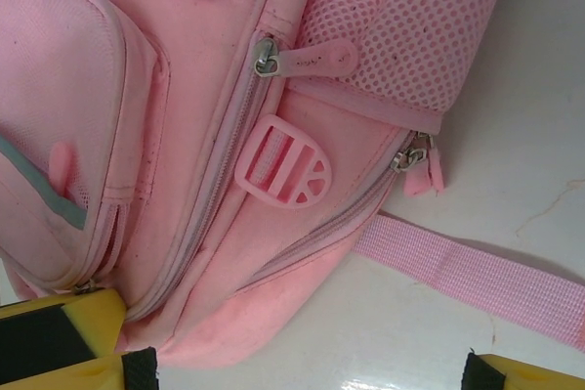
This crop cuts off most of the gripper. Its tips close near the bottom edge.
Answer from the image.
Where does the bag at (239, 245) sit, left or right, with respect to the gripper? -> left
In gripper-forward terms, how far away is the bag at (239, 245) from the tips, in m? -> 0.089 m
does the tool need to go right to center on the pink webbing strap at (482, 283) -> yep
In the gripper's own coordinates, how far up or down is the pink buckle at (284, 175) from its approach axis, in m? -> up by 0.022 m
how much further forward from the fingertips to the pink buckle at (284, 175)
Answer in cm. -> 8.5 cm
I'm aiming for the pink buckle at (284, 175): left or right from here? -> left
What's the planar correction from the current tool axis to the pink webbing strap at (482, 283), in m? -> right by 0.081 m, down by 0.029 m
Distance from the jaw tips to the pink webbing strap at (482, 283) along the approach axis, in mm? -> 81 mm
